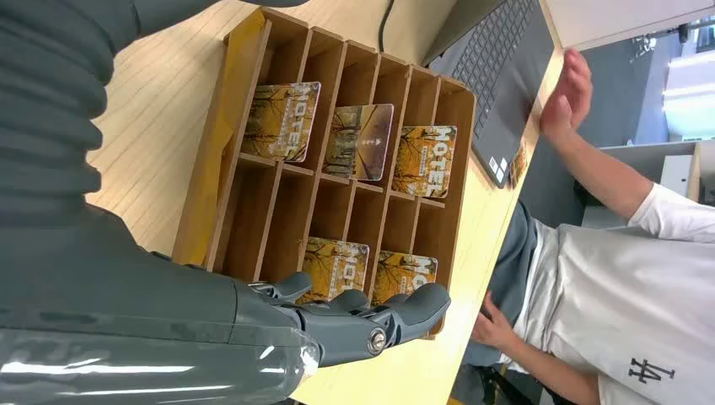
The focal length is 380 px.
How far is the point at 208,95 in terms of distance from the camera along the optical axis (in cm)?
25.9

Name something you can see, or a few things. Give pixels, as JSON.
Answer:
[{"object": "rack", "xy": [206, 170]}]

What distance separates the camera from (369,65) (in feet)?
0.91

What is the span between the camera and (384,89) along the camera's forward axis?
0.29 meters
